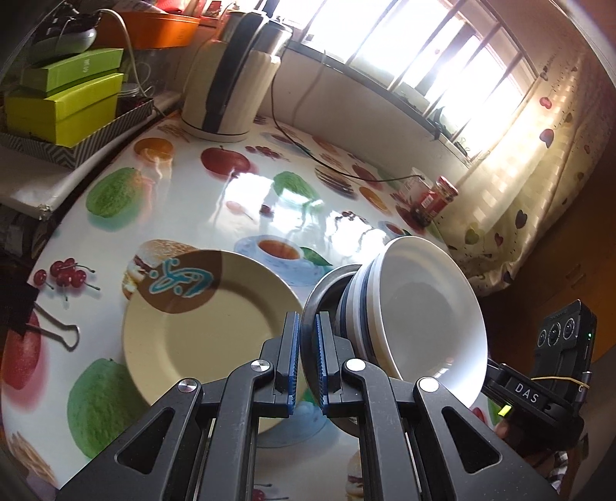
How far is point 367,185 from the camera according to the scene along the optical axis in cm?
54.5

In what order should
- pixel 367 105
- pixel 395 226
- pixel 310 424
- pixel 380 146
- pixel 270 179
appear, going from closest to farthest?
pixel 310 424
pixel 270 179
pixel 395 226
pixel 367 105
pixel 380 146

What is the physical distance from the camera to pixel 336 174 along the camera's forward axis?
1.621ft

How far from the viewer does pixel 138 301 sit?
5.36 inches

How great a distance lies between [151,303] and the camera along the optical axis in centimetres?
14.4

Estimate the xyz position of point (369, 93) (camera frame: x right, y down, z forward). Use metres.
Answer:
(0.169, -0.440, 0.503)

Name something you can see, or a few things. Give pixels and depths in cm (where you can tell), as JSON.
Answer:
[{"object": "cream plate", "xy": [208, 332], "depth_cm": 16.3}, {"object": "table", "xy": [173, 216], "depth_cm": 23.2}, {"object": "steel dish", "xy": [327, 283]}, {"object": "electric kettle", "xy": [227, 81], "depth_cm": 23.5}, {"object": "binder clip", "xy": [54, 332]}]

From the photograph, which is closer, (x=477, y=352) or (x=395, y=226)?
(x=477, y=352)

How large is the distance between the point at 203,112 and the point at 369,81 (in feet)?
1.440

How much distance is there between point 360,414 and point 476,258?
0.816m

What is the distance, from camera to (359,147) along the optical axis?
24.75 inches

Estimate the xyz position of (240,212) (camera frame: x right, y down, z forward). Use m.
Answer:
(-0.083, -0.057, 0.284)

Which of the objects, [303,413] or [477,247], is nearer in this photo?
[303,413]

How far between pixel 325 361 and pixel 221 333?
0.377ft

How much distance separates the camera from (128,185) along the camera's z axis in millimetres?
220

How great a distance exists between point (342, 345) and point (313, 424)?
139 millimetres

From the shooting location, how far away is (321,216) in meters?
0.362

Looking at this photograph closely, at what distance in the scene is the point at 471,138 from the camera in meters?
0.599
